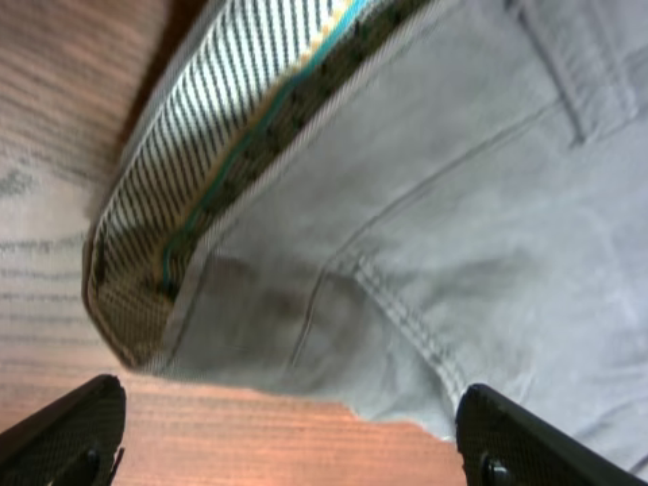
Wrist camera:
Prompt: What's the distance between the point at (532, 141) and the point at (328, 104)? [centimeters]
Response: 7.6 cm

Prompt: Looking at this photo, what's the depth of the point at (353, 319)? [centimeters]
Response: 16.5 cm

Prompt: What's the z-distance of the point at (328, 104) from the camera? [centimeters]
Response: 11.8 cm

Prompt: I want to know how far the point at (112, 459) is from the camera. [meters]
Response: 0.089 m

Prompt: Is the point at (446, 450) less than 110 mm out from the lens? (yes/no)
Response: no

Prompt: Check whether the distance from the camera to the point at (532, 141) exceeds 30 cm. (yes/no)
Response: no

